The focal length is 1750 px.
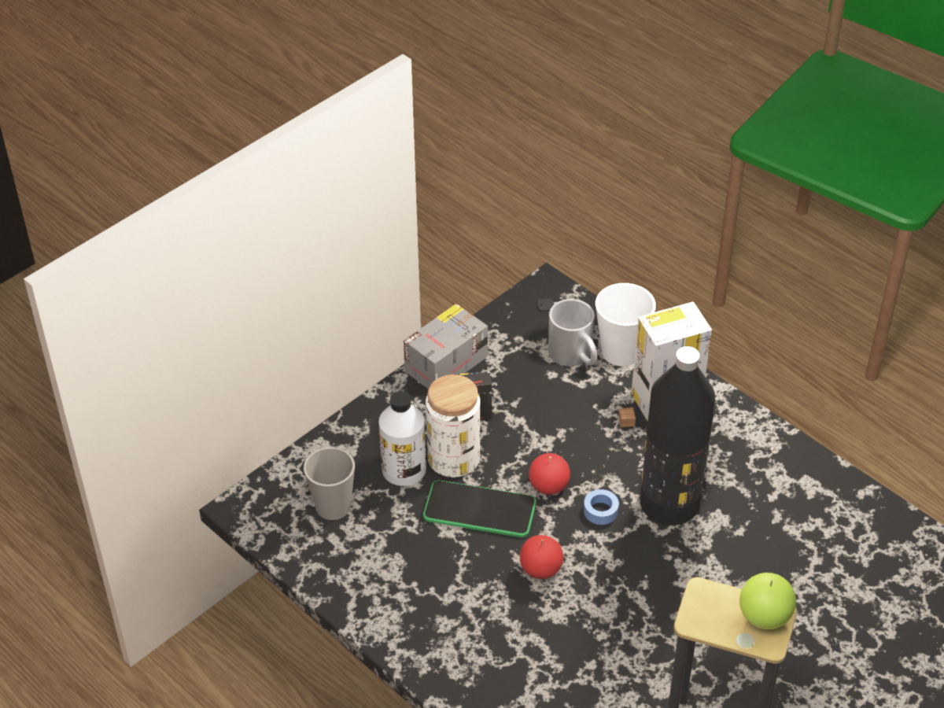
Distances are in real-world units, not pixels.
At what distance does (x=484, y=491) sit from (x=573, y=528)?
0.472 ft

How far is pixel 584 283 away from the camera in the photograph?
12.957 feet

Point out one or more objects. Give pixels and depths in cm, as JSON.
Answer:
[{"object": "cube", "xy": [627, 417], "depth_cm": 264.2}]

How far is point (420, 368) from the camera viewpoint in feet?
8.842

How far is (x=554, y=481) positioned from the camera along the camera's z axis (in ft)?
8.297

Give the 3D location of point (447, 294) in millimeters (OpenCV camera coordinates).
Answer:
(-56, -133, 3927)

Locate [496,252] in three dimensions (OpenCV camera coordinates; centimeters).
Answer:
(5.7, -23.5, 402.3)

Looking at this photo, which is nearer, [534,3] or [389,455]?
[389,455]

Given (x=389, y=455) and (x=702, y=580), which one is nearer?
(x=702, y=580)

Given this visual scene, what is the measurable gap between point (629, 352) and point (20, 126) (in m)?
2.202

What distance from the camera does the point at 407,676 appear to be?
235.1 centimetres

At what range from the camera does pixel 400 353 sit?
3.358 meters

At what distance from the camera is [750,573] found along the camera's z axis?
8.092 ft

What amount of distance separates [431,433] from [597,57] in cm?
221.8

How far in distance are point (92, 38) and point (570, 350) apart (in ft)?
7.716

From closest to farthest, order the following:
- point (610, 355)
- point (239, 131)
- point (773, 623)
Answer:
1. point (773, 623)
2. point (610, 355)
3. point (239, 131)

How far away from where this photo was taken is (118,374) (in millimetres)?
2780

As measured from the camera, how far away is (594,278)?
3960 mm
